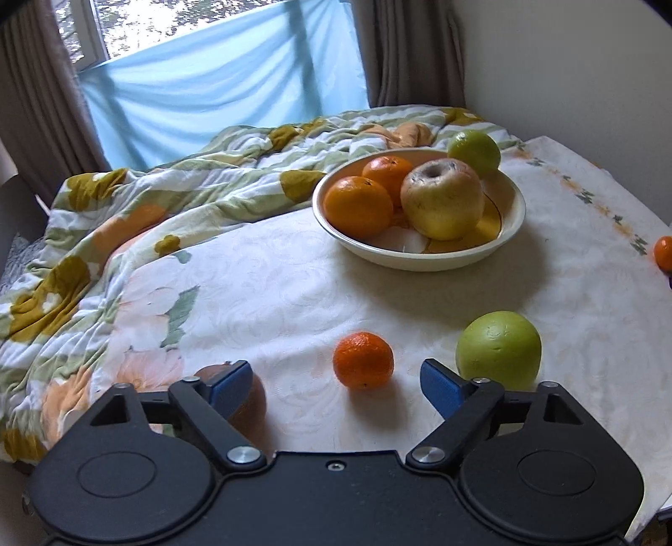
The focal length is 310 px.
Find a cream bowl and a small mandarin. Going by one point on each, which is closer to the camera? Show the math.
Cream bowl: at (420, 262), depth ≈ 21.1 cm
Small mandarin: at (363, 360), depth ≈ 16.7 cm
Depths: 16.7 < 21.1
Closer: small mandarin
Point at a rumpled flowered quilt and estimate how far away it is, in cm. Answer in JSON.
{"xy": [125, 219], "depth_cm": 67.8}
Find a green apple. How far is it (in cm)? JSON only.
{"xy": [498, 345], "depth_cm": 14.0}
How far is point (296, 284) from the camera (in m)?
0.255
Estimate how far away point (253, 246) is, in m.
0.303
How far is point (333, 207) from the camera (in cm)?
24.6
